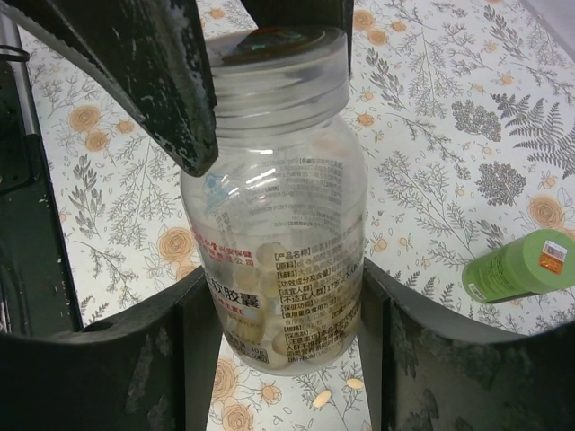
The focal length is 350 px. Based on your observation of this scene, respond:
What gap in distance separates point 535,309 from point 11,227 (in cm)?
58.0

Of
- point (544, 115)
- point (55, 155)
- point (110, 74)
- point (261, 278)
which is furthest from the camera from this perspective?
point (544, 115)

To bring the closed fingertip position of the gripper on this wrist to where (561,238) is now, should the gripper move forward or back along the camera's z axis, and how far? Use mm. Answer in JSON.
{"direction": "forward", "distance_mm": 136}

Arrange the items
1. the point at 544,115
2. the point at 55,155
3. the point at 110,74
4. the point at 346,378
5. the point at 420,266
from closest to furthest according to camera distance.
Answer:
1. the point at 110,74
2. the point at 346,378
3. the point at 420,266
4. the point at 55,155
5. the point at 544,115

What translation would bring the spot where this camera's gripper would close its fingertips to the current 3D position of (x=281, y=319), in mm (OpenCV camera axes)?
(-1, 8, -52)

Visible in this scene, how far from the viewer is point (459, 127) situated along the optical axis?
1.468 feet

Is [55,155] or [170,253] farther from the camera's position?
[55,155]

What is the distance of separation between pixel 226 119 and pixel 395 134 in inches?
15.95

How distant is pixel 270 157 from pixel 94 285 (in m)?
0.368

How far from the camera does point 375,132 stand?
0.443 m

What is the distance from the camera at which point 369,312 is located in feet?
0.370

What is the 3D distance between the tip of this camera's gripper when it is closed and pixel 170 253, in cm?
27.2

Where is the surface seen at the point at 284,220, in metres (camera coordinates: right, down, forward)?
(-0.002, 0.000, 0.085)

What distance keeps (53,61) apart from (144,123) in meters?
0.540

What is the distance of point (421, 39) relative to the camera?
49.9cm

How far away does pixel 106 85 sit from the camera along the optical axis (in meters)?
0.071

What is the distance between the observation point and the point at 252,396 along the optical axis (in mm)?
338

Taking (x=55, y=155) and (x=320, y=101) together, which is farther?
(x=55, y=155)

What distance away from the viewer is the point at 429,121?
45.0 centimetres

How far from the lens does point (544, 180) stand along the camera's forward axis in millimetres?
423

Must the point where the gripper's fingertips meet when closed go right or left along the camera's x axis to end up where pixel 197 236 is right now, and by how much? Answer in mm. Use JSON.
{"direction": "left", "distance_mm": 24}

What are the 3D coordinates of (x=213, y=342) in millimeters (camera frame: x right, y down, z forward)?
(-27, 42, 121)

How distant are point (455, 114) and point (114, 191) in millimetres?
436

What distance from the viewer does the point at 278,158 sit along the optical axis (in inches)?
3.15

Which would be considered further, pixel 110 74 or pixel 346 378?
pixel 346 378

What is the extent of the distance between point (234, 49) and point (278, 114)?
1.6 cm

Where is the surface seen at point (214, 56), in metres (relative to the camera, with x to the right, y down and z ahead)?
(-0.016, -0.034, 0.072)
